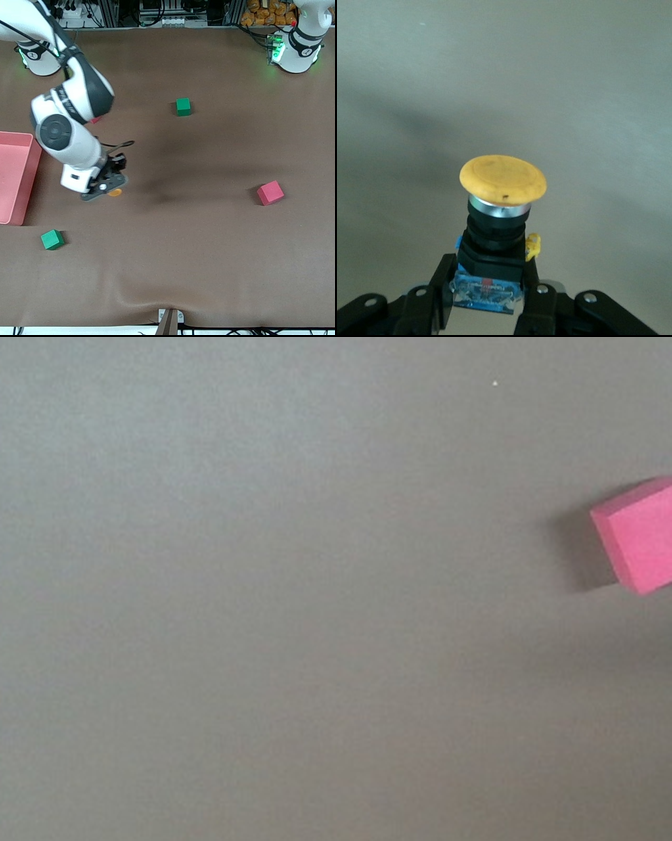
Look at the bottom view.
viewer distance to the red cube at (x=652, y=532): 516 mm.
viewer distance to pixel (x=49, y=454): 617 mm.
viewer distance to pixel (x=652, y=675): 589 mm.
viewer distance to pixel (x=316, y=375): 583 mm.
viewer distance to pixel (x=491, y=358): 567 mm.
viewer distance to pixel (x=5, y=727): 657 mm.
